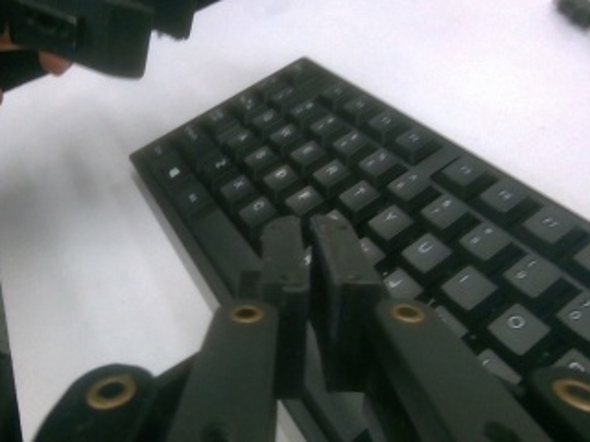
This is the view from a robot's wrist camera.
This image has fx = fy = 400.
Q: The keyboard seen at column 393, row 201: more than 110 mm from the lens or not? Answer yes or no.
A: Yes
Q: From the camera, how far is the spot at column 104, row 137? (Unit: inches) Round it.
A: ~10 in
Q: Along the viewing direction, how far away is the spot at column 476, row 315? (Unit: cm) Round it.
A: ~14 cm
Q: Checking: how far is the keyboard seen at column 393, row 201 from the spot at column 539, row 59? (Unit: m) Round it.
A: ~0.16 m
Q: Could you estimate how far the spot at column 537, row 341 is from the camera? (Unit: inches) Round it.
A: ~5 in
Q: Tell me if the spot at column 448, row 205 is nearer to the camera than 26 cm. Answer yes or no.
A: Yes
